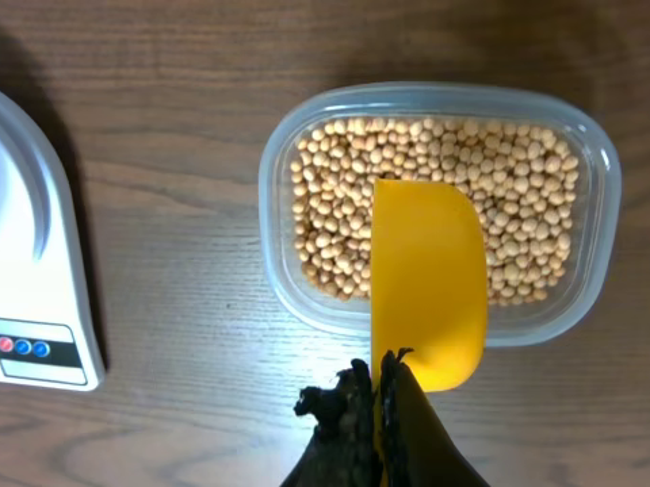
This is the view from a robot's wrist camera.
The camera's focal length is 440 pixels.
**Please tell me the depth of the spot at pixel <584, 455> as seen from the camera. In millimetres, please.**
301 millimetres

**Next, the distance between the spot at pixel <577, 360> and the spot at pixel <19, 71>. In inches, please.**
15.9 inches

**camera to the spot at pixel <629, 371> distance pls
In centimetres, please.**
27.6 centimetres

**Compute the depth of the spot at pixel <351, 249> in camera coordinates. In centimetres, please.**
22.7 centimetres

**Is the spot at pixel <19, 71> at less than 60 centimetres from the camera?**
yep

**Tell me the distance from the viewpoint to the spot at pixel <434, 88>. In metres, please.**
0.182 metres

